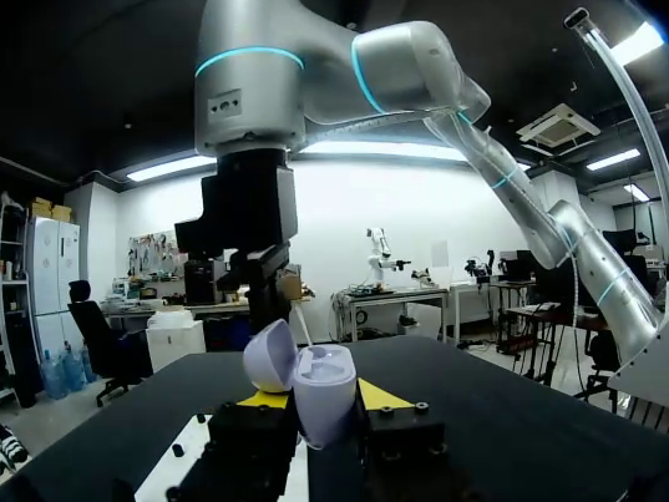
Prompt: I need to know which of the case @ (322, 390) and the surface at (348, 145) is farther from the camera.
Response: surface at (348, 145)

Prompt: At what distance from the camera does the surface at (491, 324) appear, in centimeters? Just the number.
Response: 310.7

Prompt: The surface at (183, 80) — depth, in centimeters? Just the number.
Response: 216.5

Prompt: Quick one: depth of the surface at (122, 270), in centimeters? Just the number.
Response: 288.4

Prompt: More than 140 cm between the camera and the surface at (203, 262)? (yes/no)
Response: yes

